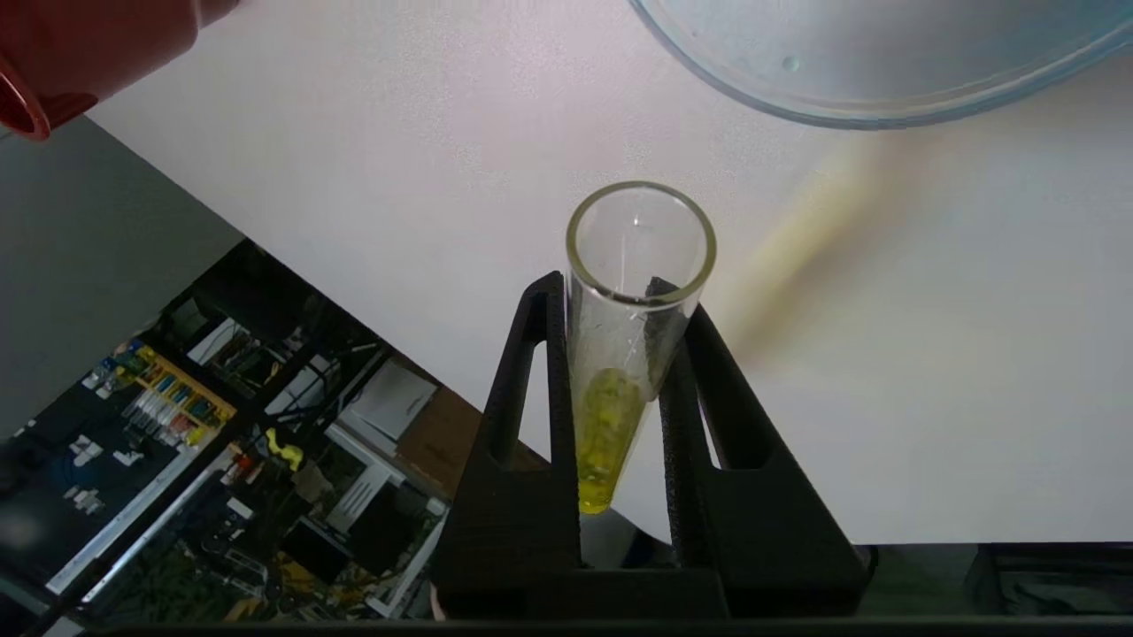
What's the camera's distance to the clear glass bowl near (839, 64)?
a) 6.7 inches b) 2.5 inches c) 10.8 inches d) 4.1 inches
d
